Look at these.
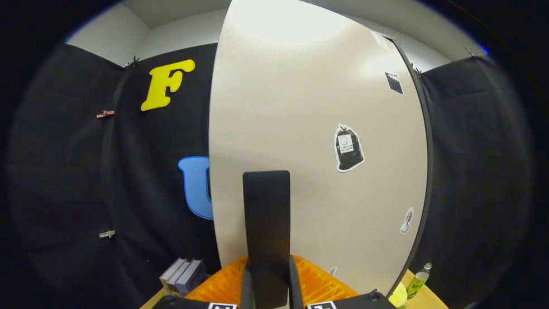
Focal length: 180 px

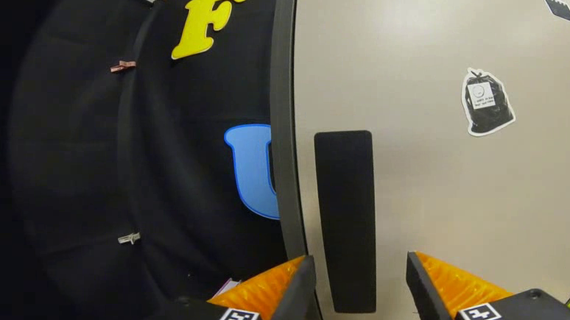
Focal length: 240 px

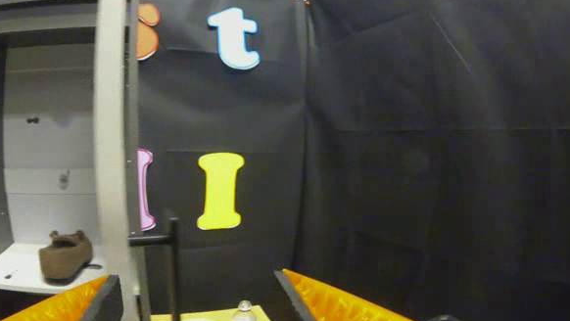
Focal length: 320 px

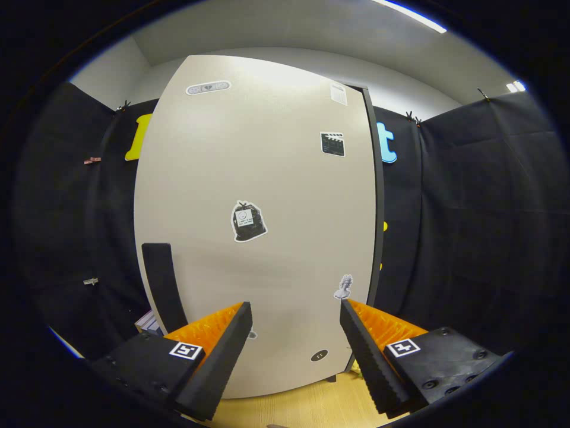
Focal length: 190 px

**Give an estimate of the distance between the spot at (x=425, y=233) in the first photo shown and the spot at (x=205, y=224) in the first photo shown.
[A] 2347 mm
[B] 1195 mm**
[B] 1195 mm

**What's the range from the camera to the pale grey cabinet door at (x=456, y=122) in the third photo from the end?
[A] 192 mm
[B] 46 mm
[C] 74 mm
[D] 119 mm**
[D] 119 mm

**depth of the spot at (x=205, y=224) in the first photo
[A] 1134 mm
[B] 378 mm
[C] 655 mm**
[C] 655 mm

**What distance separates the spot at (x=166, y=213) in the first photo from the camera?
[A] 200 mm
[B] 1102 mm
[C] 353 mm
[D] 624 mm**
[D] 624 mm

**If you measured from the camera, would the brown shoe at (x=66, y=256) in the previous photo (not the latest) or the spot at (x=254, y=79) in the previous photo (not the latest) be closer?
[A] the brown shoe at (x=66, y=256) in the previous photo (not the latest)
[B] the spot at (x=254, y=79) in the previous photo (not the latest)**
[A] the brown shoe at (x=66, y=256) in the previous photo (not the latest)

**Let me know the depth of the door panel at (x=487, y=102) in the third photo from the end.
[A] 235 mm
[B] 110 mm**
[B] 110 mm

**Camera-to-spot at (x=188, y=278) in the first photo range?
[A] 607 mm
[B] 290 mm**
[B] 290 mm

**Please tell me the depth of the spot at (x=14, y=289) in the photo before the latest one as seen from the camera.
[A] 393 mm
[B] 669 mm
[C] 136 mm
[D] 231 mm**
[A] 393 mm

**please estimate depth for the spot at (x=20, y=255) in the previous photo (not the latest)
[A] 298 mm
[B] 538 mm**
[B] 538 mm

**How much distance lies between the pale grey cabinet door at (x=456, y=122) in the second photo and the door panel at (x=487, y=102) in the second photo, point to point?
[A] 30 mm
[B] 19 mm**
[A] 30 mm

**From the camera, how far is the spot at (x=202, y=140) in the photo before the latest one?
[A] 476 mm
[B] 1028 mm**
[B] 1028 mm

